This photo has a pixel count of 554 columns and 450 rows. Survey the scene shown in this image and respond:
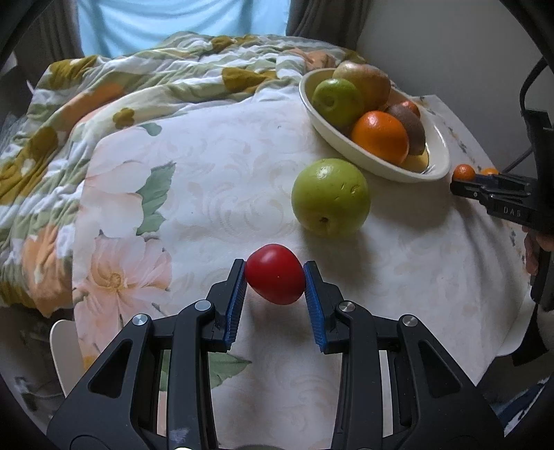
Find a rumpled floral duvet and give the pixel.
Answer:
[155, 82]

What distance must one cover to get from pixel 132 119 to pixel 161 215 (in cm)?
46.5

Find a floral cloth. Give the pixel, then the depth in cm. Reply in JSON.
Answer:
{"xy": [215, 193], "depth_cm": 16.2}

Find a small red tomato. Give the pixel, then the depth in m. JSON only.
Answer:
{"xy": [276, 273], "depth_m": 0.102}

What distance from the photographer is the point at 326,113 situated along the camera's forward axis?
183mm

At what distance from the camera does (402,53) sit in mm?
737

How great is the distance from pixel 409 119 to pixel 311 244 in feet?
0.544

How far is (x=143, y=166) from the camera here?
6.55 inches

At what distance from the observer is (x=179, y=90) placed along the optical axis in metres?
0.480

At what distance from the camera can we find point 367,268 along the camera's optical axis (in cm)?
14.7

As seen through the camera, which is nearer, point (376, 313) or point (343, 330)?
point (343, 330)

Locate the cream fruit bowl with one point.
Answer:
[426, 172]

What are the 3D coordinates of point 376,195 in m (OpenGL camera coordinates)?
(0.093, 0.015, -0.181)

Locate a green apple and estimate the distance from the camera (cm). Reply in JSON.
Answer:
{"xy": [330, 197], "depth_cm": 11.9}

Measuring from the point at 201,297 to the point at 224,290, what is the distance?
0.166 feet

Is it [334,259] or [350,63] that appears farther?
[350,63]

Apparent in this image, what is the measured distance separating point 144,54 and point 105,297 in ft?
2.628

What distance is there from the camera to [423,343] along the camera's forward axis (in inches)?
1.91

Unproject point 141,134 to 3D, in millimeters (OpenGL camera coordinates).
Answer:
(-146, 84, -187)

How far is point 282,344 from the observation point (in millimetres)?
116

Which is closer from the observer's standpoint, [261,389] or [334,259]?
[261,389]

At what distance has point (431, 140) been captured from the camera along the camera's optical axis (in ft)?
0.713
